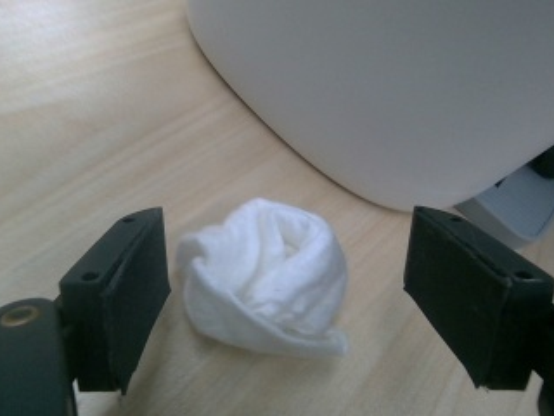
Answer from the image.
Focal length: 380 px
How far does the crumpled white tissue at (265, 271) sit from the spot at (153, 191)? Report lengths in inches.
2.5 in
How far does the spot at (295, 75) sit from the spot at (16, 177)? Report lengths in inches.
4.2 in
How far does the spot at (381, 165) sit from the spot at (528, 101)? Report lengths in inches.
1.9 in
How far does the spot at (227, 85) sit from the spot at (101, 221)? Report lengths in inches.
3.5 in
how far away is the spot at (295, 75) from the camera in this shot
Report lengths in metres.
0.146 m
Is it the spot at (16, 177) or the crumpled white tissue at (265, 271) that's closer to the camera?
the crumpled white tissue at (265, 271)
